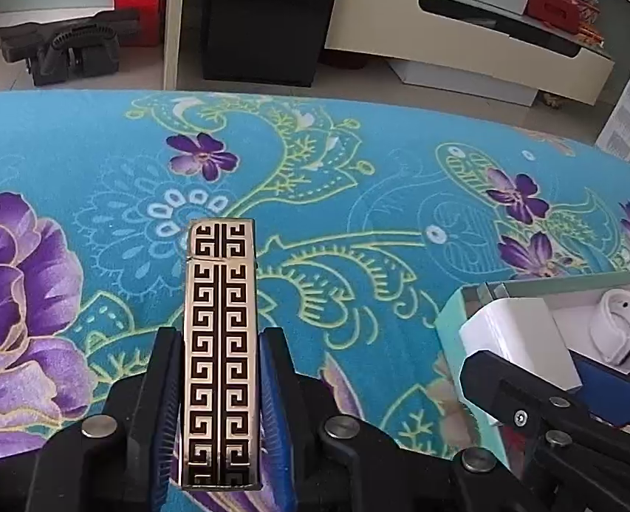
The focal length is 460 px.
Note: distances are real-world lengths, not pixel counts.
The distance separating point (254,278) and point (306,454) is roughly 6.0 centimeters.
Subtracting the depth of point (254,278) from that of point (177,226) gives 11.1 centimeters.
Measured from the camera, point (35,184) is 22.9 centimeters away.
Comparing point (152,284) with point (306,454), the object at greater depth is point (152,284).
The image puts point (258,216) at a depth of 25.7 centimeters.
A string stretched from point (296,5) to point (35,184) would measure 105.4 centimeters.
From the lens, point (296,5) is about 107.3 centimeters away.
